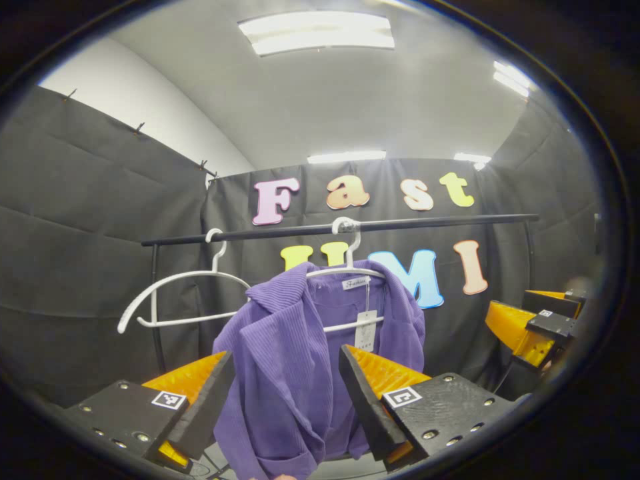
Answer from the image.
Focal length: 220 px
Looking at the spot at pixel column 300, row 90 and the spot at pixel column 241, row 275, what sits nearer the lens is the spot at pixel column 241, row 275.
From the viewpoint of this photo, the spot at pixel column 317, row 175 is 129.2cm away.
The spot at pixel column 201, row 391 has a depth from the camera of 7.1cm.
